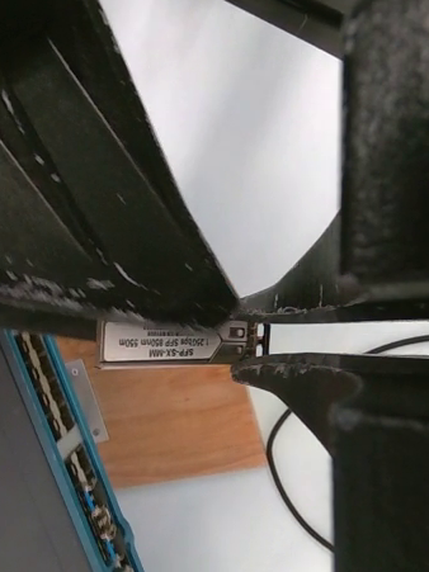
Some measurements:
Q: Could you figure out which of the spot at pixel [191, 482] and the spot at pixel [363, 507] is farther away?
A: The spot at pixel [191, 482] sits farther back.
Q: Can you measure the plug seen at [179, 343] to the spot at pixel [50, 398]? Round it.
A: Close to 15 cm.
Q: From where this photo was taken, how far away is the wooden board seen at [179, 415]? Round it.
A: The wooden board seen at [179, 415] sits about 54 cm away.
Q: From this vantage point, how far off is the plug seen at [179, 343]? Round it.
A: The depth is 12 cm.
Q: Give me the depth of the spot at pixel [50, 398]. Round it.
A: I'd say 25 cm.
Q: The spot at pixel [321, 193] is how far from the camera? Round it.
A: Somewhere near 50 cm.
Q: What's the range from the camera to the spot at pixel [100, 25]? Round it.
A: 10 cm.
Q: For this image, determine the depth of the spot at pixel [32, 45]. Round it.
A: That's 10 cm.
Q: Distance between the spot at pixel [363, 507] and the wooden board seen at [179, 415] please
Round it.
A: My estimate is 52 cm.
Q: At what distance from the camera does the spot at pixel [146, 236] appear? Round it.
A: I'd say 11 cm.
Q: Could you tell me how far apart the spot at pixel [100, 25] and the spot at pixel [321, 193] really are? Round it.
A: The distance is about 42 cm.
